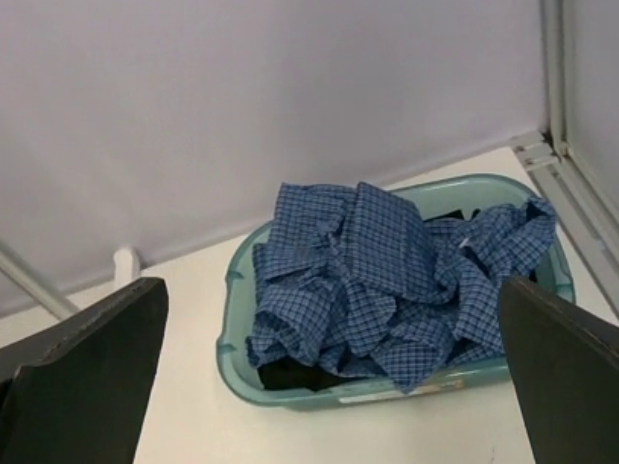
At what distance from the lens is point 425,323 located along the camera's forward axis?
529mm

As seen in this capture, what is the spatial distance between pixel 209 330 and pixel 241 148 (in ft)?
0.79

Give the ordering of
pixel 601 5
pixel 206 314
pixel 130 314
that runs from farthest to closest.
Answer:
pixel 206 314, pixel 601 5, pixel 130 314

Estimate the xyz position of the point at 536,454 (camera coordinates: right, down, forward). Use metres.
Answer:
(0.048, 0.047, 0.124)

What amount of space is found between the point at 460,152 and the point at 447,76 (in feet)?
0.44

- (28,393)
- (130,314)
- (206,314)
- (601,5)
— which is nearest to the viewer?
(28,393)

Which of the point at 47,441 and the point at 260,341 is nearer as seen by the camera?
the point at 47,441

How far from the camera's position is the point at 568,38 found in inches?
27.63

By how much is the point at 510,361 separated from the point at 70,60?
2.169 feet

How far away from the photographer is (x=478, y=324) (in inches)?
19.75

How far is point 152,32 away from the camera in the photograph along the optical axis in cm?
66.7

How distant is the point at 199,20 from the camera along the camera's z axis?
0.66 metres

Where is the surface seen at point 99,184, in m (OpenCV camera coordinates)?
(-0.280, -0.063, 0.805)

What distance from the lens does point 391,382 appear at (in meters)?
0.55

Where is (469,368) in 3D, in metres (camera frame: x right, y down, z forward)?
(0.145, 0.124, 0.536)

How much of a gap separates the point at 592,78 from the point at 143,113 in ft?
1.77

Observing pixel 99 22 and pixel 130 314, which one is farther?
pixel 99 22

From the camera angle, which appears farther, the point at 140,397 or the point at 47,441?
the point at 140,397

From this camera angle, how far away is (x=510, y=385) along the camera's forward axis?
59.4cm

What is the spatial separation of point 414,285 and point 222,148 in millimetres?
359

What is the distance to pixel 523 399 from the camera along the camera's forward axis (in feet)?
0.43

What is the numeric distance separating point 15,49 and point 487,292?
56.0 cm

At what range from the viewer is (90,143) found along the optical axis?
75.8 cm
